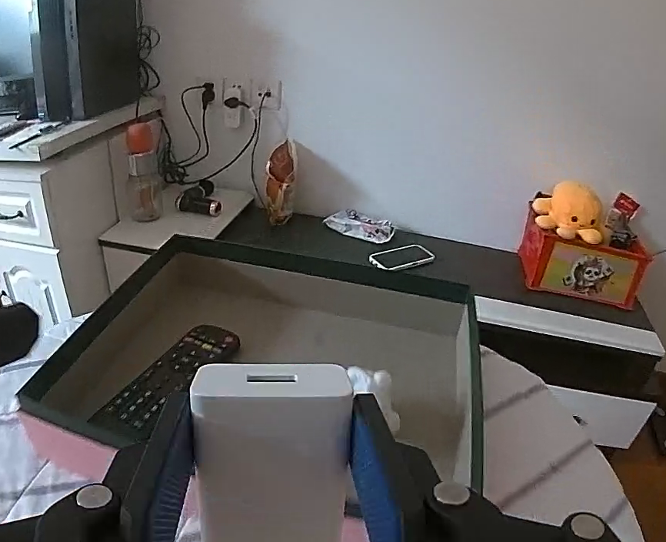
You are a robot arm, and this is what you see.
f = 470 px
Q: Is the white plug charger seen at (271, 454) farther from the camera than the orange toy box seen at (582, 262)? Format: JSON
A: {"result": false}
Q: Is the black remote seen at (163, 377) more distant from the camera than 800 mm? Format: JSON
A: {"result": false}
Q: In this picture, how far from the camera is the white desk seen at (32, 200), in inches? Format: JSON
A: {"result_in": 34.9}
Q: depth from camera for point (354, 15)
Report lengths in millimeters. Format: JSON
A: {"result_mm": 1083}
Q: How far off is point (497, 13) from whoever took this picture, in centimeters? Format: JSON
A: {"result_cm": 101.2}
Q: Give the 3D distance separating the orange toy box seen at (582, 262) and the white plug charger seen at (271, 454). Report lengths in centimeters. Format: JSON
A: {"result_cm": 114.1}
